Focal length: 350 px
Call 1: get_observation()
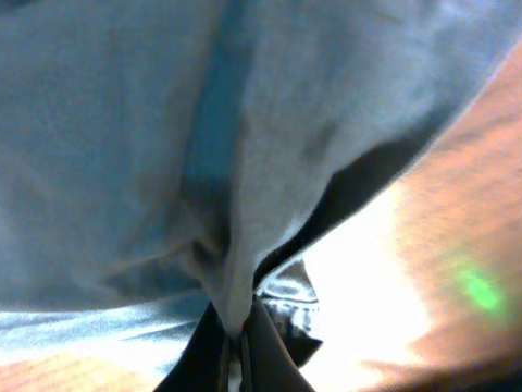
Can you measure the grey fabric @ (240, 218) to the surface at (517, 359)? roughly 12.7 cm
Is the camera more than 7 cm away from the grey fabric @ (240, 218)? yes
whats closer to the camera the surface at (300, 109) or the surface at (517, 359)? the surface at (300, 109)
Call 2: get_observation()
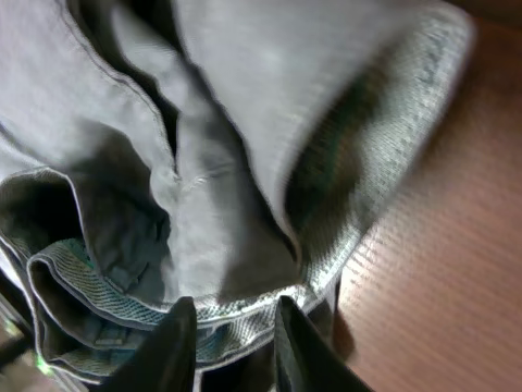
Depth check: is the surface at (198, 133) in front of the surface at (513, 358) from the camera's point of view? yes
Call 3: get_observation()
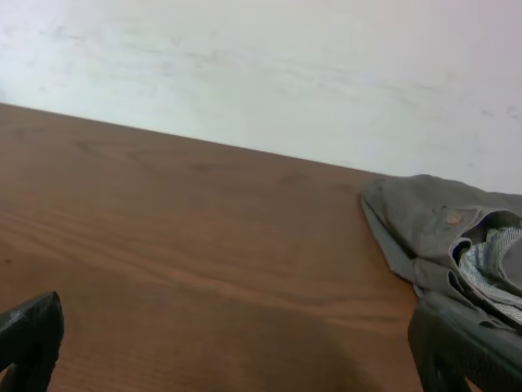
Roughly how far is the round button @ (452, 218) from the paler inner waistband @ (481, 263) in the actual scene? roughly 5.6 cm
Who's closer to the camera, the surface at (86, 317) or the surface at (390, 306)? the surface at (86, 317)
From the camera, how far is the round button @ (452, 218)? roughly 36.3 cm
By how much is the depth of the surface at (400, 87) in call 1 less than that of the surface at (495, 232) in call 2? 5.2 cm
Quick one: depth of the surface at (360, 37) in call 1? roughly 8.3 cm
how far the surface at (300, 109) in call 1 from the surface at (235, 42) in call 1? roughly 2.3 cm
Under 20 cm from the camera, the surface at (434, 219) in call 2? yes
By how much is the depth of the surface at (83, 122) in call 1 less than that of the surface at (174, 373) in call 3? 16.8 cm
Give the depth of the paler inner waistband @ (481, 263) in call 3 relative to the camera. roughly 37.1 cm
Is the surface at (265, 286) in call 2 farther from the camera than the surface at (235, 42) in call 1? yes
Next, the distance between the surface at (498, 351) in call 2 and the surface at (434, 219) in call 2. roughly 6.3 cm
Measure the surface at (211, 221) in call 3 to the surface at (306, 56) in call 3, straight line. roughly 30.0 cm
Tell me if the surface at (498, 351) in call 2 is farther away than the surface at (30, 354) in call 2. no
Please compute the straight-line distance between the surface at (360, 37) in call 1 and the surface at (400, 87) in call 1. roughly 1.6 cm
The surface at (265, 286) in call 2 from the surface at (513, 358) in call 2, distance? roughly 11.6 cm
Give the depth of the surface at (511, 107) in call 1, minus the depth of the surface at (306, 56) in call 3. -44.9 cm
